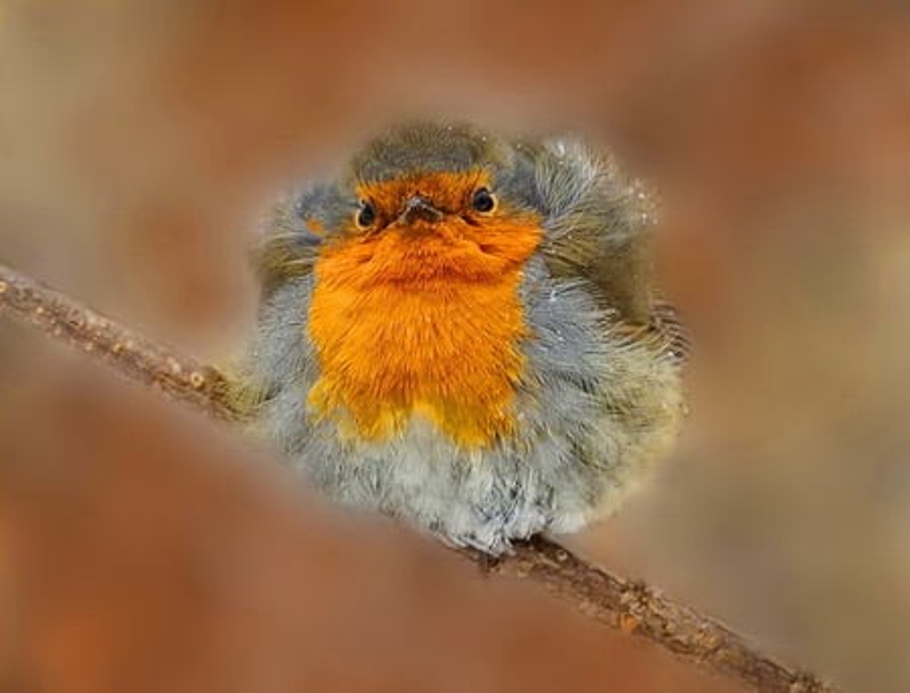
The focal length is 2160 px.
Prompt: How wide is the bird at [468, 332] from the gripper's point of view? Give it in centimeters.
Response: 8 centimeters.

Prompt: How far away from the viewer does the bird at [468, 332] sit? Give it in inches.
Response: 16 inches.

